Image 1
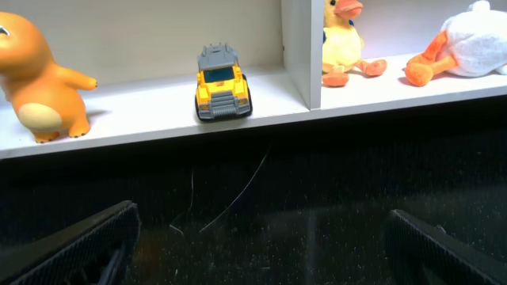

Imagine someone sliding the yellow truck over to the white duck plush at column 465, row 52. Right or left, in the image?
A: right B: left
A: right
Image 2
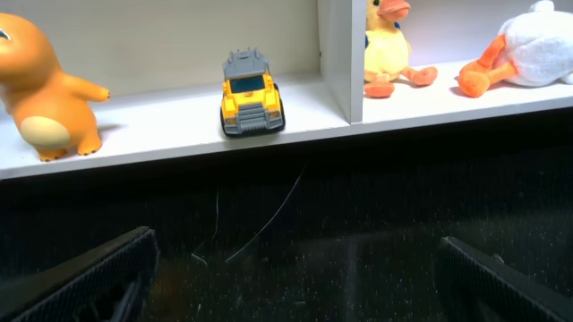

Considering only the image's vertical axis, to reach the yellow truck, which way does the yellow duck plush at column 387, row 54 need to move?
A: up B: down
B: down
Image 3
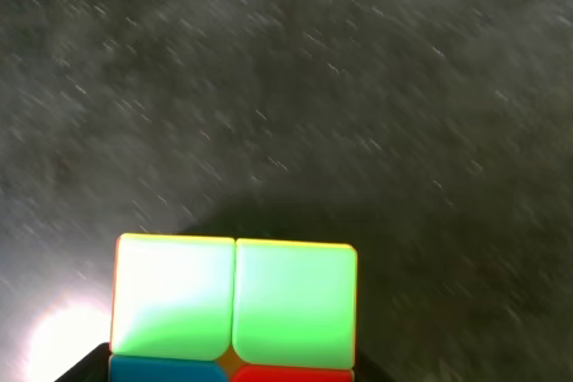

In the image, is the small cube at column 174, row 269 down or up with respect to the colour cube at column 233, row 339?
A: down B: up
B: up
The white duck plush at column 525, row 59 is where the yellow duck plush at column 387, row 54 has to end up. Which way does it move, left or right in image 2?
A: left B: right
B: right
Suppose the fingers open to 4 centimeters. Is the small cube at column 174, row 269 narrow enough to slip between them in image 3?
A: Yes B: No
A: Yes
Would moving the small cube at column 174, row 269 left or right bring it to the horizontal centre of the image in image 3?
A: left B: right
B: right
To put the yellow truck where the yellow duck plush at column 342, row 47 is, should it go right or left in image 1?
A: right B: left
A: right
